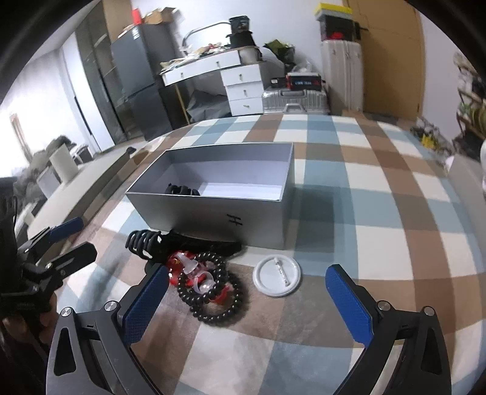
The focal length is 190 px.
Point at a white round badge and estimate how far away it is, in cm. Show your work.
Pixel: (278, 278)
Edges: (252, 276), (302, 276)
Span in the image = 302 - 252 = 50 px
Real span ≈ 4.4 cm
Distance = focal length × real span / span in the image = 190 × 4.4 / 50 = 16.7 cm
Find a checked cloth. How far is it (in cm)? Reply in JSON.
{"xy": [349, 194], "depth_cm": 21.5}
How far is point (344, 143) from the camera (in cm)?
30.7
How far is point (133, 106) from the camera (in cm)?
163.4
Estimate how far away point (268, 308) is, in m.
0.142
